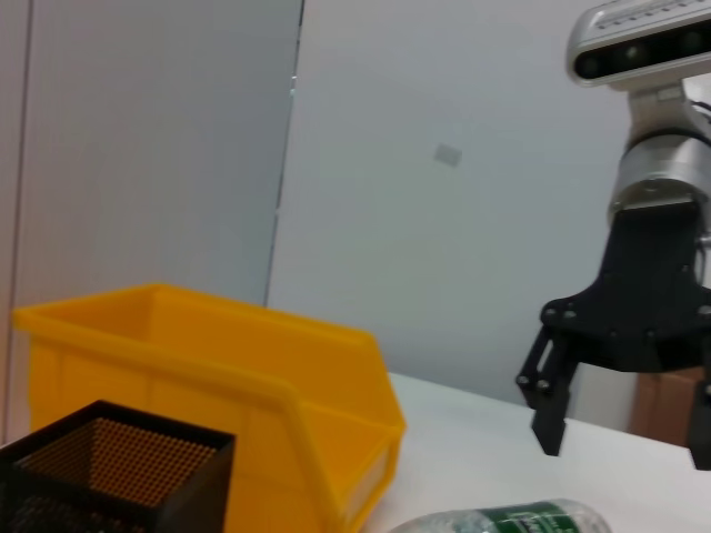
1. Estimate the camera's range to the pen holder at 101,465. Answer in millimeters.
324 millimeters or so.
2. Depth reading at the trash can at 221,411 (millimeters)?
The trash can at 221,411 sits about 373 millimeters away.
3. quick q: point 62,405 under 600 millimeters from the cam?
yes
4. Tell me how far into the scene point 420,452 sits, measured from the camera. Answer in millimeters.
I'd say 595 millimeters.
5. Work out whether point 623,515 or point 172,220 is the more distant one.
That's point 172,220.
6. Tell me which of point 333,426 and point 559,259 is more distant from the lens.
Point 559,259 is more distant.
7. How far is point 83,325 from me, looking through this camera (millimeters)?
About 458 millimeters from the camera.
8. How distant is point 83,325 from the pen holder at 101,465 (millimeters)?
Approximately 157 millimeters.
